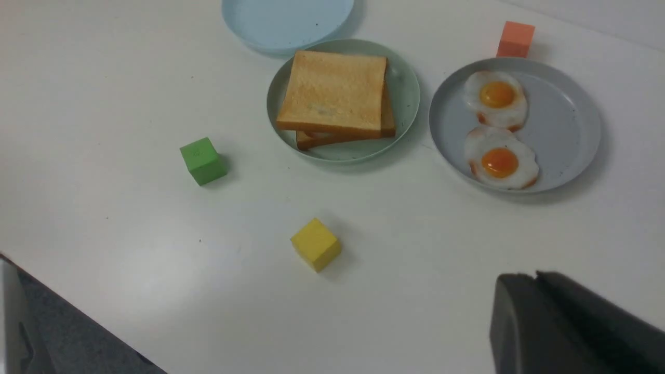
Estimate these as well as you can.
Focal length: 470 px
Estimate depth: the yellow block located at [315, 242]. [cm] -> Depth: 46.8 centimeters.
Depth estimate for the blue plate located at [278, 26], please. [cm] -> Depth: 65.7 centimeters.
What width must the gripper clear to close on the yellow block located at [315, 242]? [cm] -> About 4.4 centimeters.
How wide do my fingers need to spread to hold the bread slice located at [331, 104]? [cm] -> I'd put it at 10.9 centimeters.
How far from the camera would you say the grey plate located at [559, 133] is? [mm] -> 537 millimeters or so.
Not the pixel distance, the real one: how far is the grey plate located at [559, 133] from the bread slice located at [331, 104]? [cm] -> Estimated: 26.1 centimeters.
